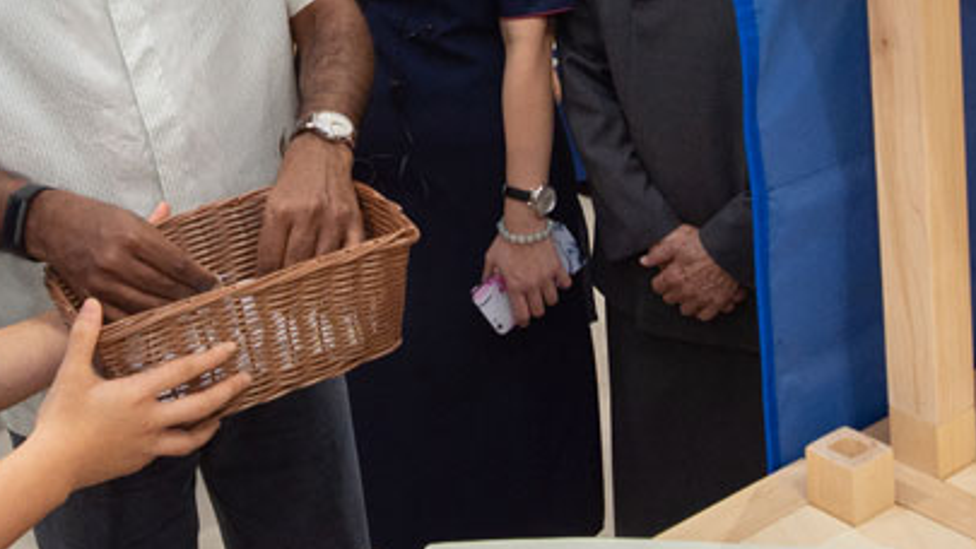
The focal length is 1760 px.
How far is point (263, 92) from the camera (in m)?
1.61
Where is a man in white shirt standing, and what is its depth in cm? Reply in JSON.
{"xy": [131, 97], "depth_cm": 151.9}
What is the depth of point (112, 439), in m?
1.08
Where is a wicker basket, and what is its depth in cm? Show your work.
Position in the image: (271, 307)
Endpoints: (63, 316), (406, 282)
Span in the image = √((406 − 63)² + (316 − 282)²) = 345 px
Real span ≈ 24.9 cm
Depth = focal length × real span / span in the image = 1760 × 24.9 / 345 = 127.0 cm
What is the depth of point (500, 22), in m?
2.02
